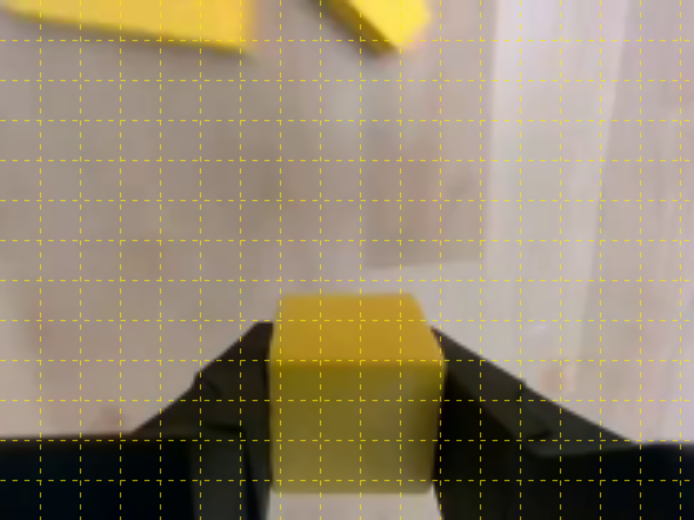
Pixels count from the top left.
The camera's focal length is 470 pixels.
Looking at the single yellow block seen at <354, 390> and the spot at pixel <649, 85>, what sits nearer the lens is the single yellow block seen at <354, 390>.
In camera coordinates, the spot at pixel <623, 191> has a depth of 19.1 centimeters.
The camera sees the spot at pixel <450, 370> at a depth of 8.4 centimeters.
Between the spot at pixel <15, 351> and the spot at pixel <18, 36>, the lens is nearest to the spot at pixel <18, 36>.
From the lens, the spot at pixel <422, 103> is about 16.9 centimeters away.
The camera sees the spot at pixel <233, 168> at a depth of 16.8 centimeters.
